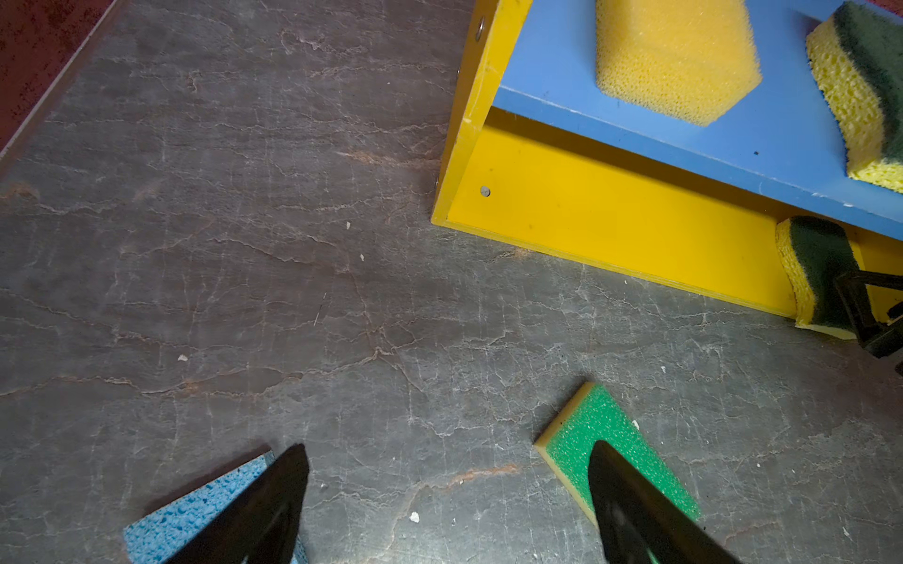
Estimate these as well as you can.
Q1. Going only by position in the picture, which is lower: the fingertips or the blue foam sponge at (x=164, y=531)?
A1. In the picture, the blue foam sponge at (x=164, y=531) appears lower than the fingertips.

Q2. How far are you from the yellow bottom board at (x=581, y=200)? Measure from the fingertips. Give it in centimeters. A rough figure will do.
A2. It measures 28 cm.

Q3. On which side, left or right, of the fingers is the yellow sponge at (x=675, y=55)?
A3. Right, I think.

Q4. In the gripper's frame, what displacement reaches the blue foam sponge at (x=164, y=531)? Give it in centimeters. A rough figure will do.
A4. In the end effector's own frame, reaching the blue foam sponge at (x=164, y=531) takes a move of 16 cm left, 11 cm down and 4 cm forward.

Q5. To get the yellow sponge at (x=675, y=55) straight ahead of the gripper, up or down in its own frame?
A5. To aim directly at the yellow sponge at (x=675, y=55), the end effector must shift, in its own frame, up.

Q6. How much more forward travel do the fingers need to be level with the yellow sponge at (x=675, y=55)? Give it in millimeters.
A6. Looks like 107 mm.

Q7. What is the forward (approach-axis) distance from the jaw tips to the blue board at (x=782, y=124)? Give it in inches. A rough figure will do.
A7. Approx. 6 in.

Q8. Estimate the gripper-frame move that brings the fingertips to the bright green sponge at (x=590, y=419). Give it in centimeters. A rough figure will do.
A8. It's 11 cm right, 11 cm down and 11 cm forward in the gripper's frame.

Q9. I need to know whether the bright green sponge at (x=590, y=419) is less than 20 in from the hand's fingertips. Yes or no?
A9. yes

